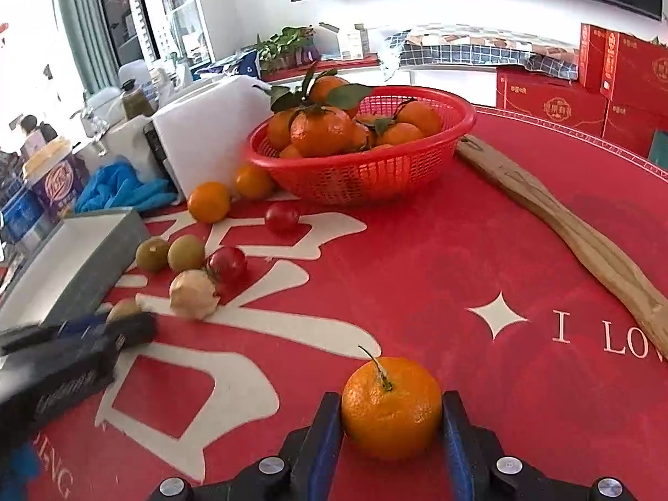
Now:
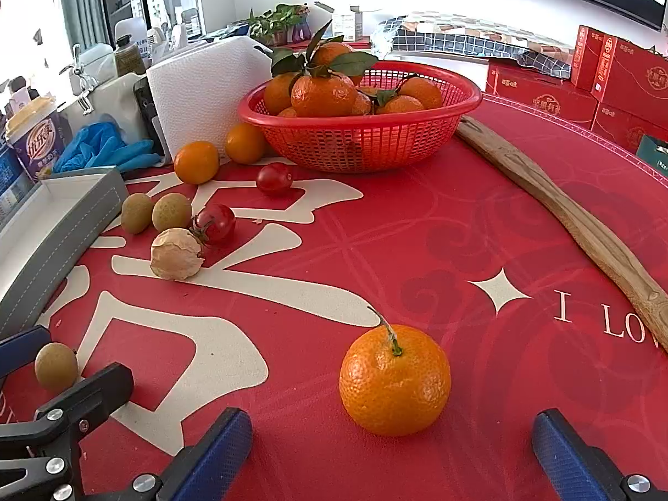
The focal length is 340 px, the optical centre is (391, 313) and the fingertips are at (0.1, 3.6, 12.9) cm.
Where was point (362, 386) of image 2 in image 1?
[358, 419]
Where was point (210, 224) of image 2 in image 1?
[222, 266]
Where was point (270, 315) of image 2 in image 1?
[280, 350]
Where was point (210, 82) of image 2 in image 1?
[214, 124]
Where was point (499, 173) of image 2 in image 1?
[501, 193]
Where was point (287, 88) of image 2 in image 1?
[287, 126]
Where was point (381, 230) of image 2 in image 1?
[384, 262]
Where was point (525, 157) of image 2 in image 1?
[527, 173]
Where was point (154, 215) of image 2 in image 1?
[169, 258]
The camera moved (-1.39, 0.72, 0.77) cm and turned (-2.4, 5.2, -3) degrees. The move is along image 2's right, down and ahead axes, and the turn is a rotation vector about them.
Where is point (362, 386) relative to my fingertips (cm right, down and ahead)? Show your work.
Match in image 1: (358, 419)
Lens distortion: small
With the camera's turn undone = (358, 419) rotated by (2.4, -5.2, 3) degrees = (322, 402)
Shift in x = 322 − 362 = -40 px
Pixels from centre = 322 − 391 = -69 px
Depth = (focal length × move right − pixels from centre × move ahead) / shift = (340 × (-1.39) − (-69) × 0.77) / (-40) = (-472.6 − (-53.13)) / (-40) = -419.47 / (-40) = 10.5 cm
Right of the camera = (x − centre x) × depth / focal length = (362 − 391) × 10.5 / 340 = -0.9 cm
Down from the camera = (y − centre y) × depth / focal length = (386 − 313) × 10.5 / 340 = 2.3 cm
From the fingertips = (right, down, depth) − fingertips = (-0.9, 2.3, 10.5) − (0.1, 3.6, 12.9) = (-1.0, -1.3, -2.4) cm
Between the fingers? no
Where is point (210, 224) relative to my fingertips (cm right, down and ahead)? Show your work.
Match in image 1: (222, 266)
Lens distortion: too large to triangulate
Estimated depth ≈ 15.3 cm
Right of the camera ≈ -9.4 cm
Down from the camera ≈ -4.6 cm
From the fingertips = (right, down, depth) − fingertips = (-9.4, -4.6, 15.3) − (0.1, 3.6, 12.9) = (-9.5, -8.2, 2.4) cm
Between the fingers? no
